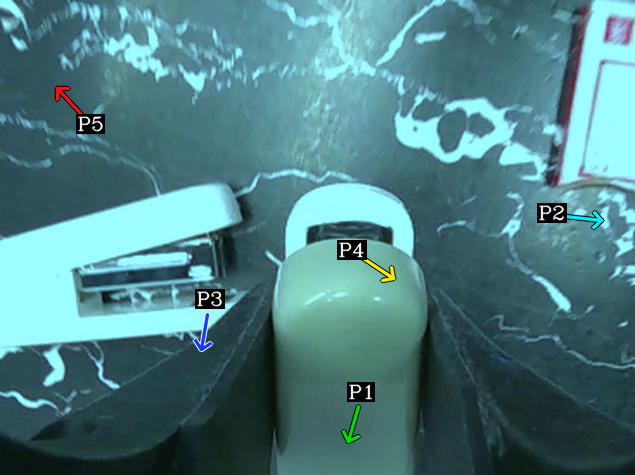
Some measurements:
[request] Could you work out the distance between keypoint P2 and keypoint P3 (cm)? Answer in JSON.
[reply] {"estimate_cm": 19.4}
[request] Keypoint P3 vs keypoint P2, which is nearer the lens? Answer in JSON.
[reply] {"estimate": "keypoint P3"}
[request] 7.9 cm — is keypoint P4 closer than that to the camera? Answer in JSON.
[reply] {"estimate": false}
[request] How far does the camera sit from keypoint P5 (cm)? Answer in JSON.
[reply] {"estimate_cm": 26.8}
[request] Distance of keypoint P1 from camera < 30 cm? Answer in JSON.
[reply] {"estimate": true}
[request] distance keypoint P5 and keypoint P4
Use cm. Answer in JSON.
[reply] {"estimate_cm": 19.8}
